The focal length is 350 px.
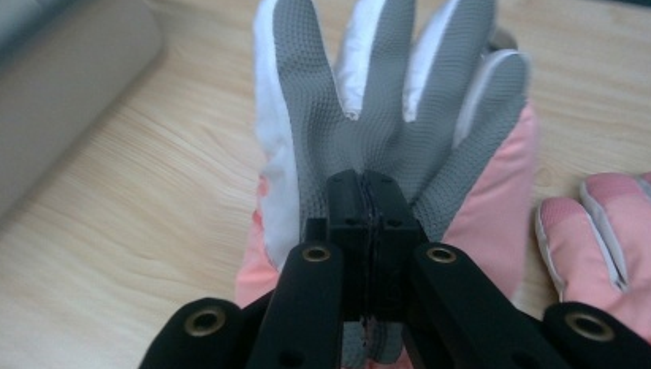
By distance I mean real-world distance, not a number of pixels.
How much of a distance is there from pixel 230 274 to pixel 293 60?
13.2 cm

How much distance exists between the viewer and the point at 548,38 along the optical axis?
0.274 m

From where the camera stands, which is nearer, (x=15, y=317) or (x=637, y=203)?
(x=637, y=203)

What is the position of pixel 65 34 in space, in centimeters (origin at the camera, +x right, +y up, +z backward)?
(-16.2, 9.4, -21.3)

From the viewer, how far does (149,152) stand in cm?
25.0

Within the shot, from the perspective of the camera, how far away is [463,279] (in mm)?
64

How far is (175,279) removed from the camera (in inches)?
8.03

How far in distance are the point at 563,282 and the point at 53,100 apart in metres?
0.317

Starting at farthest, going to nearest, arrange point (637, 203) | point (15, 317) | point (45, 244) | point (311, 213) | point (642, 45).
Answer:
point (642, 45) → point (45, 244) → point (15, 317) → point (637, 203) → point (311, 213)

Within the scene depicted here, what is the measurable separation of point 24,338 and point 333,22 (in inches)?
12.21

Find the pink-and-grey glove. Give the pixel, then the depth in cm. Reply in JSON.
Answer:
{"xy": [385, 114], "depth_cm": 13.8}

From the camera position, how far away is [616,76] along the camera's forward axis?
0.823 ft

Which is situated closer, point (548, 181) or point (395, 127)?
point (395, 127)

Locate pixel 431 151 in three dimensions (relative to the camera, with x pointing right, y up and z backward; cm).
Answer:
(4.2, 1.3, -13.8)

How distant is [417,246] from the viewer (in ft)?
0.253

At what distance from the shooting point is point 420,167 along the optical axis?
136 millimetres

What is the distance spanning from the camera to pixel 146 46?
0.274 metres
